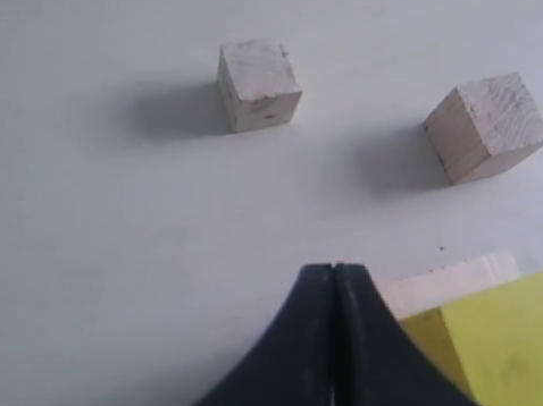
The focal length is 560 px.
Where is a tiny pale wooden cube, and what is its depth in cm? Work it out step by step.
Pixel: (485, 126)
Edge pixels: (436, 150), (535, 103)
Apparent size = √((535 - 436)² + (150 - 103)²) = 110 px
Actual size ≈ 6.8 cm
Distance from the camera = focal length × actual size / apparent size = 560 × 6.8 / 110 = 34.6 cm
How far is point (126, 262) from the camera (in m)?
0.305
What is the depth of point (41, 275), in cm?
29.3
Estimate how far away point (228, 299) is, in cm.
31.1
